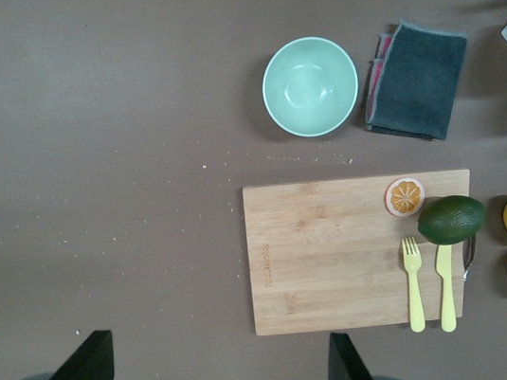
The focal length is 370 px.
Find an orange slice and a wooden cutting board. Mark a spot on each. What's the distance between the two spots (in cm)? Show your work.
Orange slice: pixel (405, 194), depth ≈ 52.8 cm
Wooden cutting board: pixel (325, 253), depth ≈ 55.0 cm
Difference in the image plane ≈ 14.1 cm
Depth difference = 55.0 − 52.8 = 2.2 cm
Total distance = √(difference in the image plane² + depth difference²) = √(14.1² + 2.2²) = 14.3 cm
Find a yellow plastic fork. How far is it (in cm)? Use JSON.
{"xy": [411, 256], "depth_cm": 54.1}
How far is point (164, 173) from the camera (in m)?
0.537
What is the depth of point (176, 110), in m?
0.518
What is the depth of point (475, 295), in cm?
58.3
